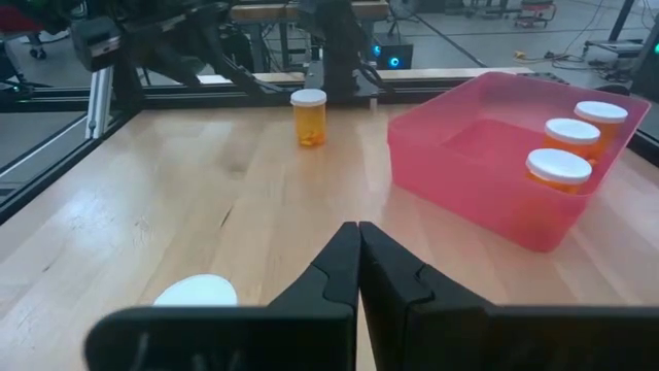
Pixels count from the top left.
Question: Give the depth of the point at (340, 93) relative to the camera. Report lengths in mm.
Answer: 560 mm.

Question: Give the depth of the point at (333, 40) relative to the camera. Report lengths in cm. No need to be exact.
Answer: 51 cm.

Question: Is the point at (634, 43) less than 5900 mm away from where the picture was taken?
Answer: Yes.

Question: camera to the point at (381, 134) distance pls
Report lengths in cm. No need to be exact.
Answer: 49 cm.

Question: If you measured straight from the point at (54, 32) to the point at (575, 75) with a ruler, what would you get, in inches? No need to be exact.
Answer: 159 in.

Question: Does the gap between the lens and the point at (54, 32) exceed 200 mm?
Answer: Yes.

